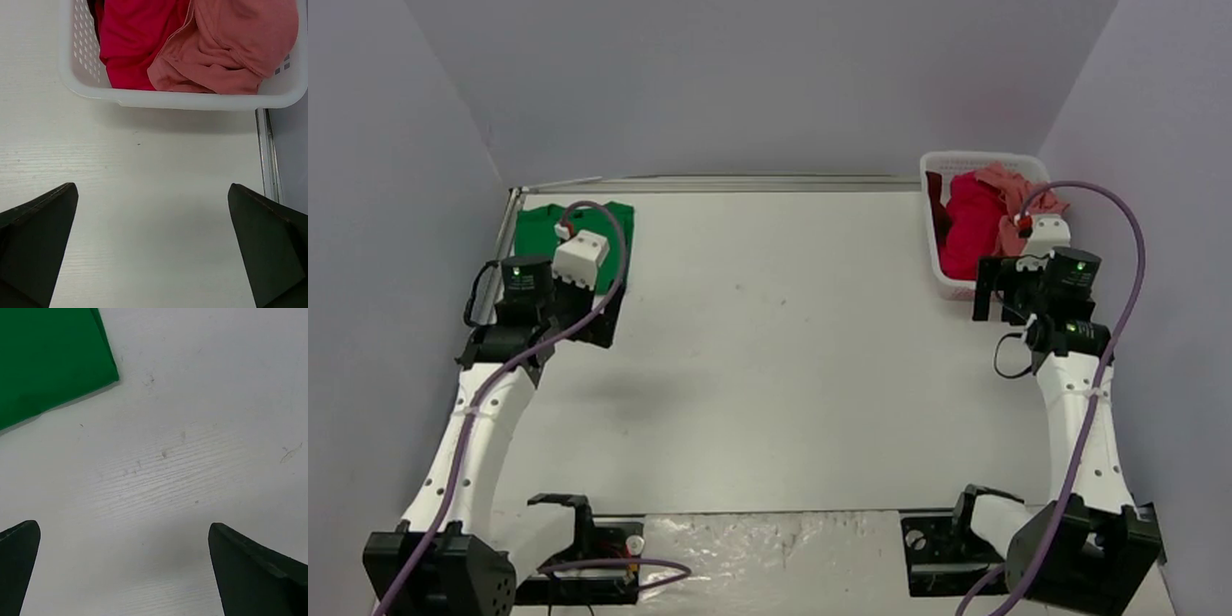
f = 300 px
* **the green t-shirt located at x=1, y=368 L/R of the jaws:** left
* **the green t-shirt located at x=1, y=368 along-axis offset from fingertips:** 241 mm
